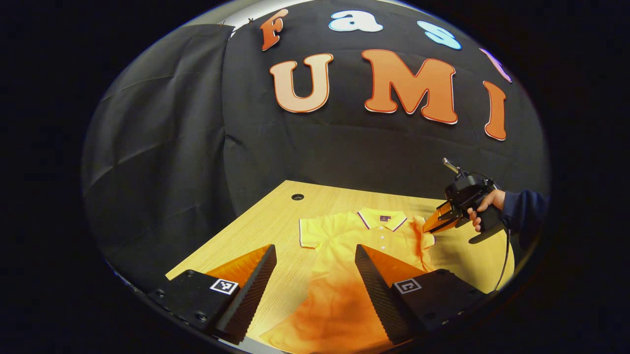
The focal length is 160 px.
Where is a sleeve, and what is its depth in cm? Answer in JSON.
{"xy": [320, 227], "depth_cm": 49.4}
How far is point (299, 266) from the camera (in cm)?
34.3
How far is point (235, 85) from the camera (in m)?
0.635
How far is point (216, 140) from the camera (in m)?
0.685
